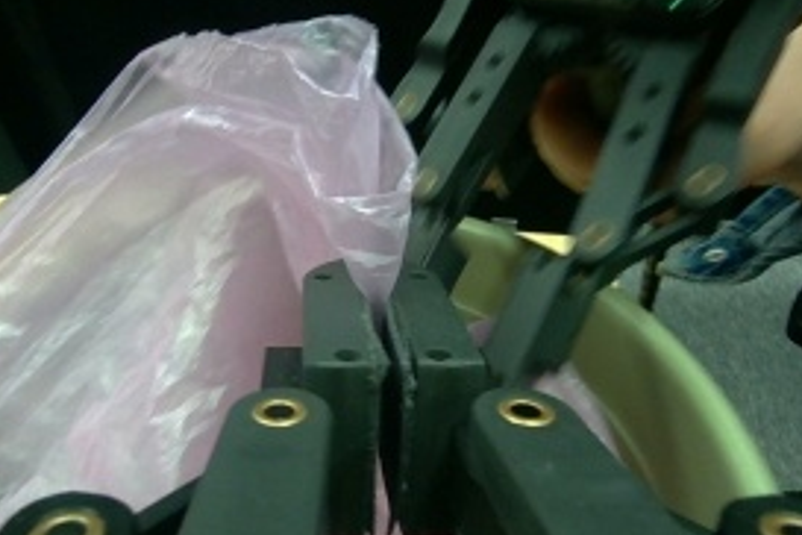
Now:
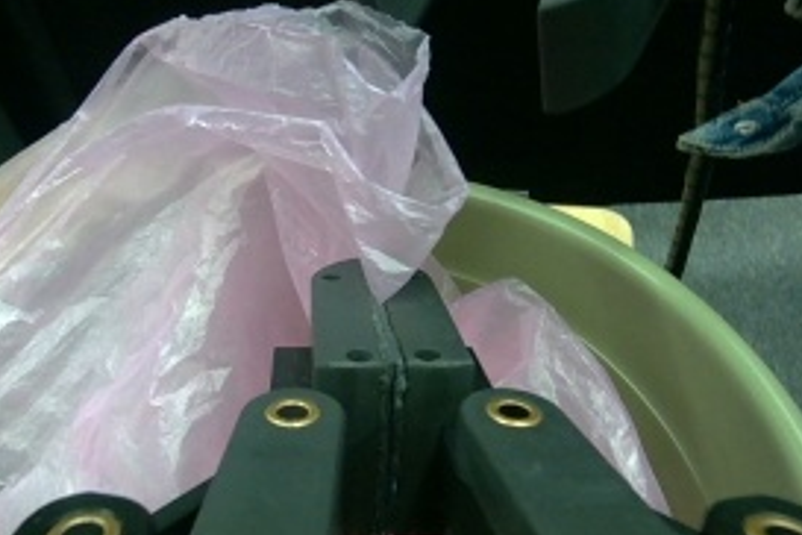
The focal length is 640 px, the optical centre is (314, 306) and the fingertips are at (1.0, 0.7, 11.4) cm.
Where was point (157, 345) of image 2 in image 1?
[153, 365]
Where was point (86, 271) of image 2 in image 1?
[78, 287]
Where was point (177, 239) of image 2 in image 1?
[170, 258]
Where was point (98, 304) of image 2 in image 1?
[89, 319]
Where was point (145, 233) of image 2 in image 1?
[136, 250]
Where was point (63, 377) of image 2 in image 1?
[58, 390]
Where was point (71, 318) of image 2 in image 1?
[63, 334]
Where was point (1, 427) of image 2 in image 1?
out of view
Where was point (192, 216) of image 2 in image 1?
[185, 234]
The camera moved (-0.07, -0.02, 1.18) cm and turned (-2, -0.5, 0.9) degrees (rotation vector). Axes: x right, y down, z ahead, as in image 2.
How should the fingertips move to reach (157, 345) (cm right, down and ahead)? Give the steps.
In image 1: (153, 365)
Lens distortion: small
With the camera's turn undone = (153, 365) rotated by (2, 0.5, -0.9) degrees = (160, 345)
Shift in x = 160 - 157 = 3 px, too small to triangulate
Depth: about 14.6 cm
Right of the camera = (x - centre x) * depth / focal length = (157 - 314) * 14.6 / 640 = -3.6 cm
Down from the camera = (y - centre y) * depth / focal length = (345 - 306) * 14.6 / 640 = 0.9 cm
Offset = (right, down, depth) - fingertips = (-3.6, 0.9, 14.6) - (1.0, 0.7, 11.4) = (-4.6, 0.2, 3.2) cm
Between the fingers? no
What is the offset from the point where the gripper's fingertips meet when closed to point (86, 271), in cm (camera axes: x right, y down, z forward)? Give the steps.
In image 1: (78, 287)
Lens distortion: small
With the camera's turn undone = (78, 287) rotated by (2, 0.5, -0.9) degrees = (84, 268)
Shift in y = 268 - 271 = -3 px, too small to triangulate
Depth: about 15.4 cm
Right of the camera = (x - centre x) * depth / focal length = (86 - 314) * 15.4 / 640 = -5.5 cm
Down from the camera = (y - centre y) * depth / focal length = (271 - 306) * 15.4 / 640 = -0.8 cm
Offset = (right, down, depth) - fingertips = (-5.5, -0.8, 15.4) - (1.0, 0.7, 11.4) = (-6.5, -1.5, 4.0) cm
Between the fingers? no
